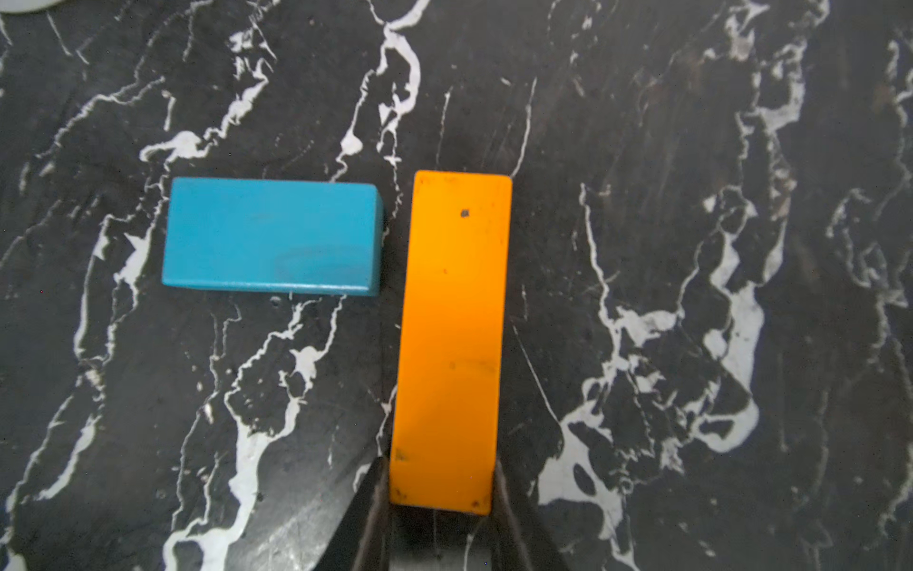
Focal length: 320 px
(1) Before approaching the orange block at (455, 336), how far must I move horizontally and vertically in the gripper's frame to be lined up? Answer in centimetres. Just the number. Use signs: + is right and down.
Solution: (0.2, -4.0)
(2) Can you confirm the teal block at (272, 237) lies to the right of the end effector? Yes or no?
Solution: no
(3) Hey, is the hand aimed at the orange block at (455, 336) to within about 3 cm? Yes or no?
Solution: no
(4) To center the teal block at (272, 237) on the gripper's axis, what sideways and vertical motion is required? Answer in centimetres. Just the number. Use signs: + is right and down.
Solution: (-4.9, -6.0)
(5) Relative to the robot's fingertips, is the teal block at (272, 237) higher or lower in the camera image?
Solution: higher
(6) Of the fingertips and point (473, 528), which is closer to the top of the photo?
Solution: the fingertips
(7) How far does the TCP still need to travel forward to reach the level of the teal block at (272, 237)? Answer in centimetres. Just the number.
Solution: 2.4
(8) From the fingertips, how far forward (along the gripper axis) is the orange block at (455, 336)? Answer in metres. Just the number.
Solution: 0.007
